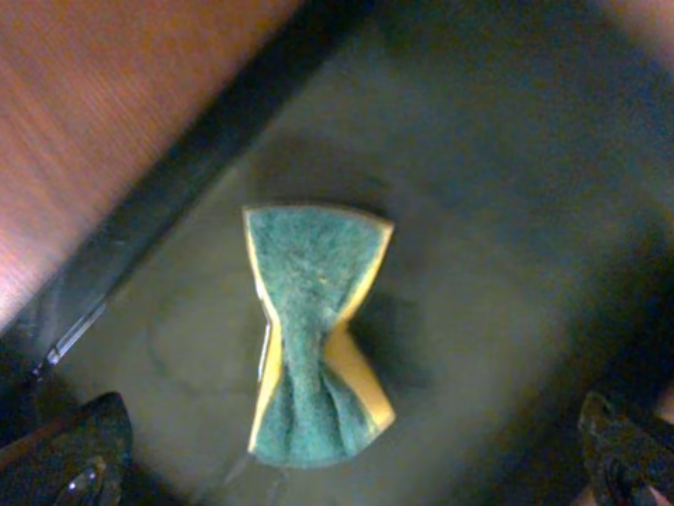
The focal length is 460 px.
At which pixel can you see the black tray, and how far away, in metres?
(539, 167), 0.190 metres

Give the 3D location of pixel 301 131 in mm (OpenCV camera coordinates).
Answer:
(-15, -50, 190)

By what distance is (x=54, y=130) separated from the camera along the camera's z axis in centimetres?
19.2

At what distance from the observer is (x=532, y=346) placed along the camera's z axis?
18.9 cm

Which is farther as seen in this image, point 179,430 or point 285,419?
point 179,430

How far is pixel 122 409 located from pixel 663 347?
0.619 ft

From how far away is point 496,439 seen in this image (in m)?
0.19

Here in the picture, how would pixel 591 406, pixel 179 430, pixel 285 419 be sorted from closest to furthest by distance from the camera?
pixel 591 406 < pixel 285 419 < pixel 179 430

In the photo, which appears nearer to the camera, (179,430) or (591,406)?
(591,406)

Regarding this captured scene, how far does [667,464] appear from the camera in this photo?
67 millimetres

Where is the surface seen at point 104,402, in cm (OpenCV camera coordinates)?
(-4.5, 2.9, 9.0)

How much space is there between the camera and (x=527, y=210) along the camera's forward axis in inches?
7.47

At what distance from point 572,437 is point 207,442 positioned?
152mm

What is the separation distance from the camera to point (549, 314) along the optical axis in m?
0.19

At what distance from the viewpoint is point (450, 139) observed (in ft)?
0.62

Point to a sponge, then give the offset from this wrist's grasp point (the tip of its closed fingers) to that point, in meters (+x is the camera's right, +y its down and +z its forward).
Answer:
[315,338], offset (-0.011, -0.004, 0.065)

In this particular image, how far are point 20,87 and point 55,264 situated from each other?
0.07 meters

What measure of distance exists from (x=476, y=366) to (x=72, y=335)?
0.544 ft

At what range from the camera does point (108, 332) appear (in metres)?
0.19
